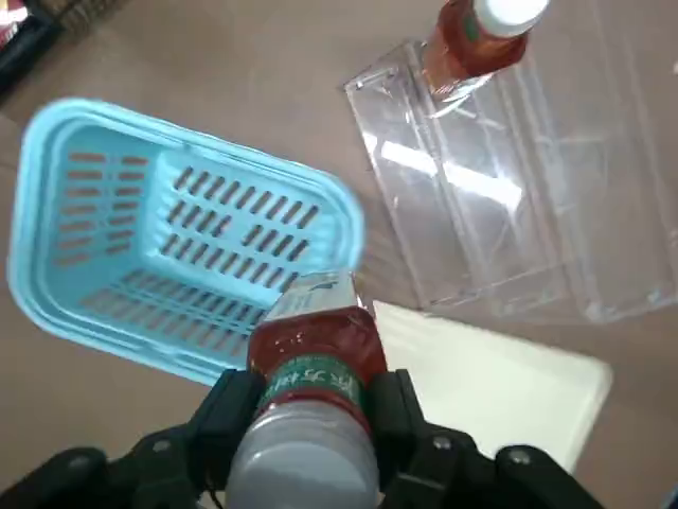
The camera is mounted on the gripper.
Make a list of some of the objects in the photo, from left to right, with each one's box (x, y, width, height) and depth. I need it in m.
light blue plastic basket: [7, 99, 357, 285], 0.567 m
clear plastic tray: [345, 0, 333, 322], 0.517 m

